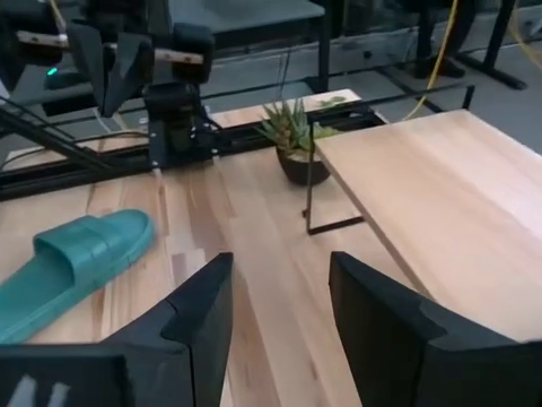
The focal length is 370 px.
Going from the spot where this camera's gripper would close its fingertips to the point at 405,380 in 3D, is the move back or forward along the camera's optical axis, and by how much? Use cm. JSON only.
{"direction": "back", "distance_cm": 4.4}

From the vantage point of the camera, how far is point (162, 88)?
1.913ft

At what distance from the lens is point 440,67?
2.892 metres

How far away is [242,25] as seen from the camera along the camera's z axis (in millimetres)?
868

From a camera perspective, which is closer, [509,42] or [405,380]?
[405,380]

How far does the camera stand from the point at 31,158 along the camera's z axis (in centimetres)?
69.0

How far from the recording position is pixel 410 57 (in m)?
3.175

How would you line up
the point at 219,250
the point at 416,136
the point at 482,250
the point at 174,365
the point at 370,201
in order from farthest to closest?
the point at 219,250 > the point at 416,136 > the point at 370,201 > the point at 482,250 > the point at 174,365

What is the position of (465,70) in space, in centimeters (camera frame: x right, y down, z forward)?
(154.2, -105.5, 296.3)

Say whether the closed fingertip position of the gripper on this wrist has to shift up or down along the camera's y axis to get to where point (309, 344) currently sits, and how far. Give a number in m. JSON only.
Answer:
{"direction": "down", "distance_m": 0.129}

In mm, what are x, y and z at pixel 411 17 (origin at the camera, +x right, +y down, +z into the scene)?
(1199, -1591, 3173)

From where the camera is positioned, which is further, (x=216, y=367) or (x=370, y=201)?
(x=370, y=201)

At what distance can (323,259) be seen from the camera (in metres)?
0.473

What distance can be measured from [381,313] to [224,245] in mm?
438

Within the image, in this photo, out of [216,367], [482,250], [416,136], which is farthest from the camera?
[416,136]

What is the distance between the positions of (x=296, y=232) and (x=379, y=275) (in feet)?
1.397

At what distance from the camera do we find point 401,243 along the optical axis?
0.290 meters

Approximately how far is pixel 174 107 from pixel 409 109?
2.255 meters

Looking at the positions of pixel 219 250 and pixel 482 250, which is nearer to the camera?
pixel 482 250

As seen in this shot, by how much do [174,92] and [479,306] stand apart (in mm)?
515

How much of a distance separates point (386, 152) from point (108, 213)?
425mm

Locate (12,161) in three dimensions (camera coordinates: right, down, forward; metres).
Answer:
(-0.507, -0.084, 0.689)

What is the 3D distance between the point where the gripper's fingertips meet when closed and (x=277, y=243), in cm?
39.1

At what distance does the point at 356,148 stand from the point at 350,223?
0.494ft

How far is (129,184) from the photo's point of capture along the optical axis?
2.041 ft

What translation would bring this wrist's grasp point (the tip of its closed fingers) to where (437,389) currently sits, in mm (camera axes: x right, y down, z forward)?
(20, 10, -52)

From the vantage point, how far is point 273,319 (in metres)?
0.410
